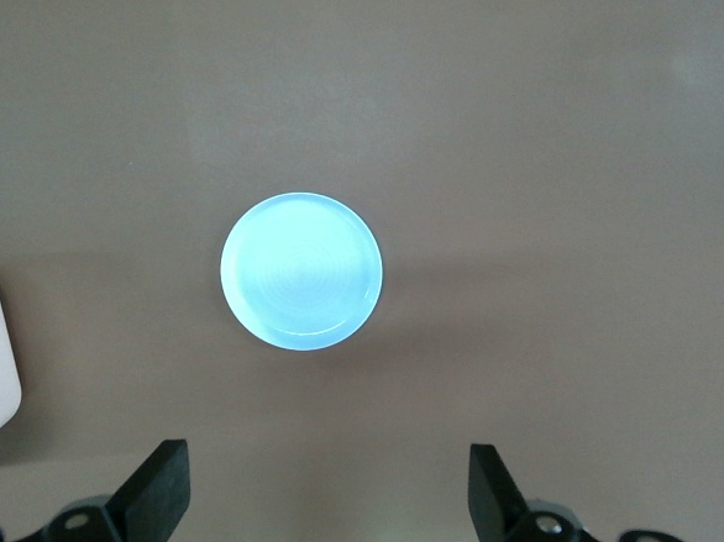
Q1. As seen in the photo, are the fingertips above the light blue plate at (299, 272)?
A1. no

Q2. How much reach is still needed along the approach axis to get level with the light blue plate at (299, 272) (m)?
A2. around 0.406 metres

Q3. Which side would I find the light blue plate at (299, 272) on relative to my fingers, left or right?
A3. left

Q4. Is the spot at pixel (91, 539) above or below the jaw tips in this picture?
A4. below

